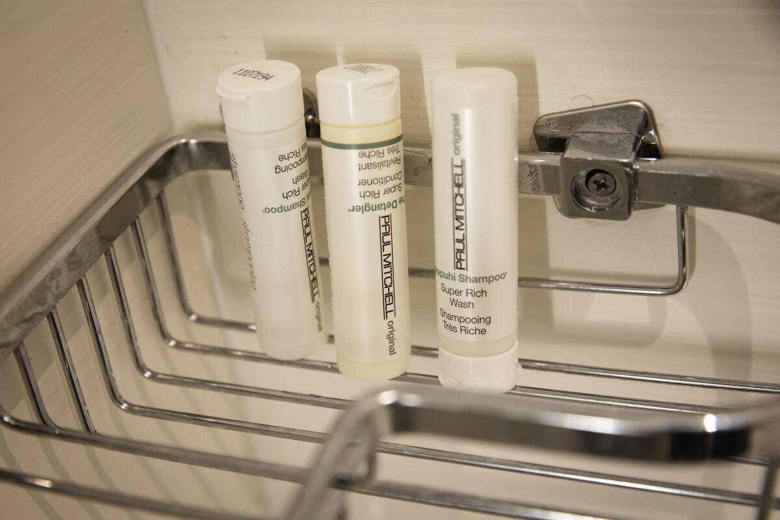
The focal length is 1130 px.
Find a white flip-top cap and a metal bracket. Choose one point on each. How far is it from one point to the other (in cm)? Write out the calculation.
White flip-top cap: at (260, 96), depth ≈ 38.9 cm
Metal bracket: at (599, 156), depth ≈ 39.1 cm
Gap across the image ≈ 11.9 cm
Depth gap = 39.1 - 38.9 = 0.2 cm
Straight-line distance = sqrt(gap across the image^2 + depth gap^2) = sqrt(11.9^2 + 0.2^2) = 11.9 cm
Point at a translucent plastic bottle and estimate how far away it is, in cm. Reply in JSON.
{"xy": [476, 227], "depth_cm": 39.0}
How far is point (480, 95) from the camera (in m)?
0.37
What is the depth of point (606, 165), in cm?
38.9
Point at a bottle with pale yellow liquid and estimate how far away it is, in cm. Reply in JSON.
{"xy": [366, 218], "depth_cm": 40.0}
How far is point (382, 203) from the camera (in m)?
0.40
